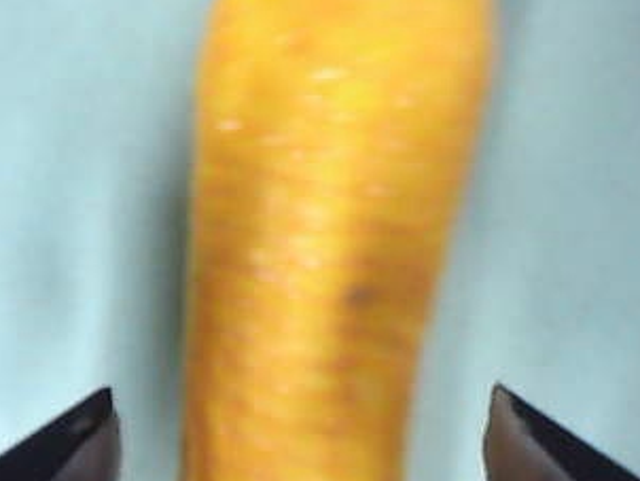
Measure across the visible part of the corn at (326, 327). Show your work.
Physical span ≈ 3.1 cm
Edges: (187, 320), (424, 332)
Span in pixels = sqrt((424 - 187)^2 + (332 - 320)^2) = 237 px
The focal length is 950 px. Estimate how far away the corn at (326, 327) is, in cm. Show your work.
Distance from the camera = focal length * physical span / span in pixels = 950 * 3.1 / 237 = 12.4 cm
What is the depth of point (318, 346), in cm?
11.8
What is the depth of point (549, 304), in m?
0.155
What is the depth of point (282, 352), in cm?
11.8
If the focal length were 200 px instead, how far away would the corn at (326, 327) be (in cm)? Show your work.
Distance from the camera = focal length * physical span / span in pixels = 200 * 3.1 / 237 = 2.6 cm
